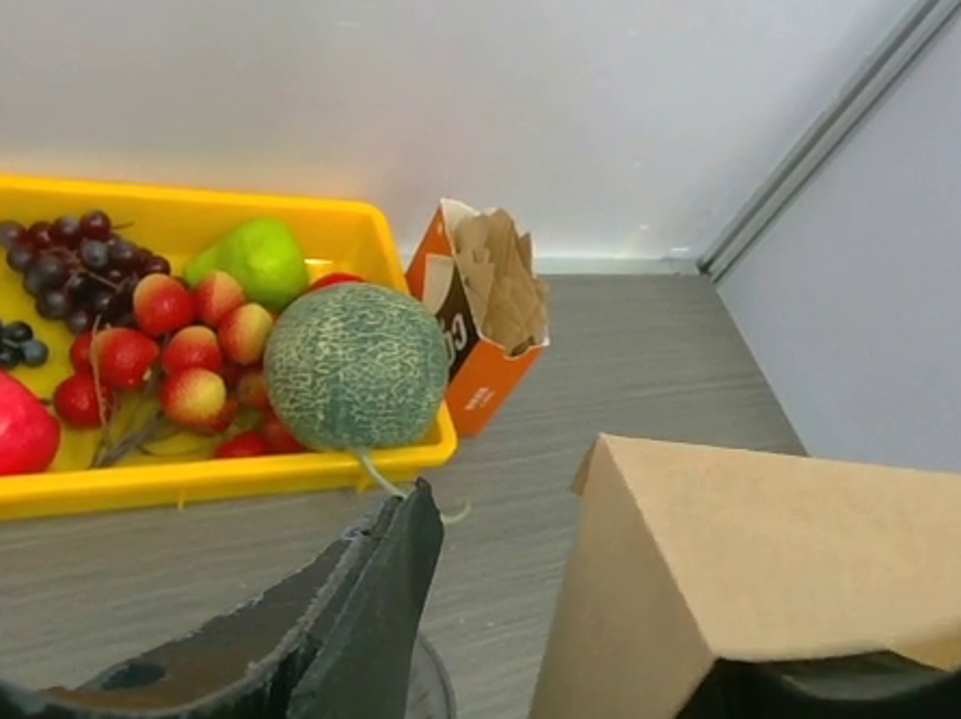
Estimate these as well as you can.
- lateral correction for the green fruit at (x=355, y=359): Left.
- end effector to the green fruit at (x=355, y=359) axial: 0.274 m.
